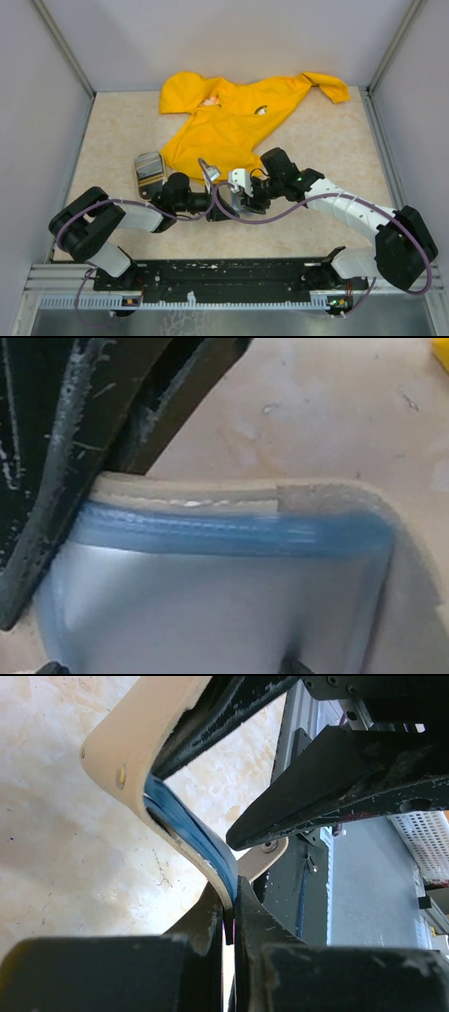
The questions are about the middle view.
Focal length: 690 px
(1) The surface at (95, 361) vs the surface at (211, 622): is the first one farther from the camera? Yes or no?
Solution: No.
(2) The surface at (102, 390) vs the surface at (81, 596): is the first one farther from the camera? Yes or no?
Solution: No.
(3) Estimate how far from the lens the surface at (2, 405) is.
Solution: Approximately 12.5 cm.
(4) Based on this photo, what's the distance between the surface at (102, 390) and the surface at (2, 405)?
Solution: Approximately 2.6 cm.
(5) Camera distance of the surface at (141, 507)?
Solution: Approximately 12.4 cm.
